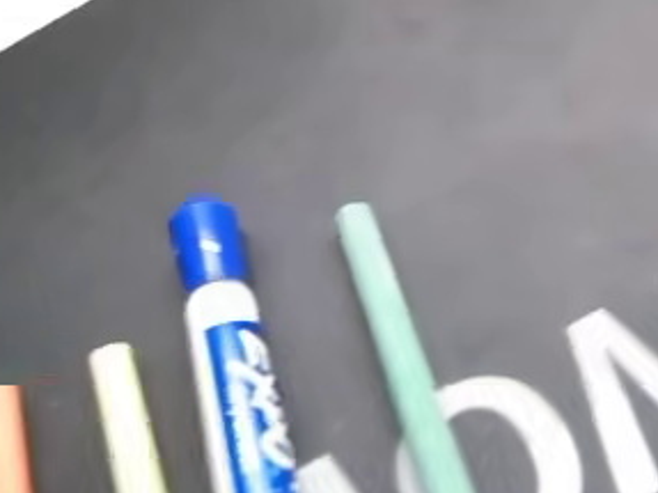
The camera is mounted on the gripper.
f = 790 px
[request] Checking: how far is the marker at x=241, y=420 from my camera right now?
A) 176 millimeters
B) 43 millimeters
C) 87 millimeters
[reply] A) 176 millimeters
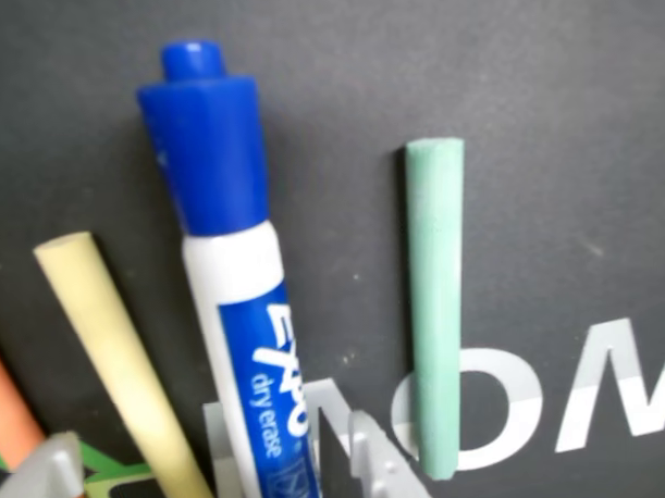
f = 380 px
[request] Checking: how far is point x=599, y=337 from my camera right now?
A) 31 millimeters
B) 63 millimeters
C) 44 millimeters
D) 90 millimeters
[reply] D) 90 millimeters
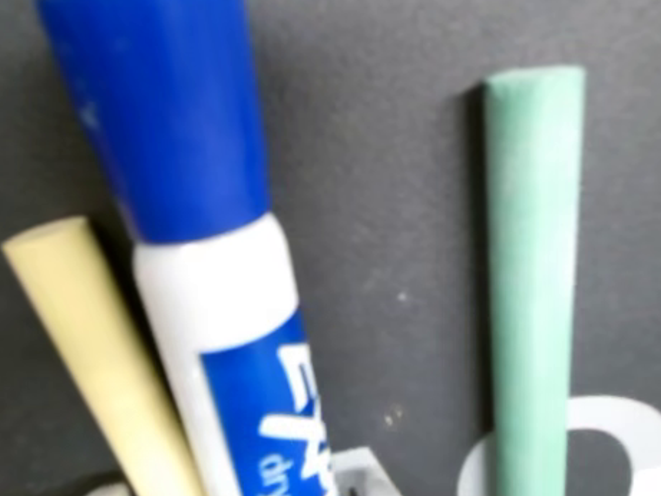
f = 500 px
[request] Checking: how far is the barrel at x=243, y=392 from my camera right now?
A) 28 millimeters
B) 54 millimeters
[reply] B) 54 millimeters
